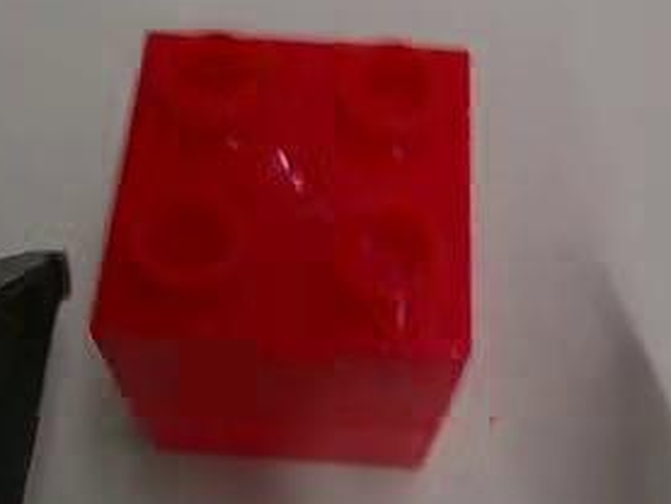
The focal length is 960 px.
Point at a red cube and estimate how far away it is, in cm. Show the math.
Location: (289, 245)
Edges: (108, 237), (470, 260)
Span in the image = √((470 - 108)² + (260 - 237)²) = 363 px
Real span ≈ 3.2 cm
Distance from the camera = focal length × real span / span in the image = 960 × 3.2 / 363 = 8.5 cm
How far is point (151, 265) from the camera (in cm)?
8.4
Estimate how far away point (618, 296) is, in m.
0.121
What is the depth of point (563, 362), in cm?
11.7
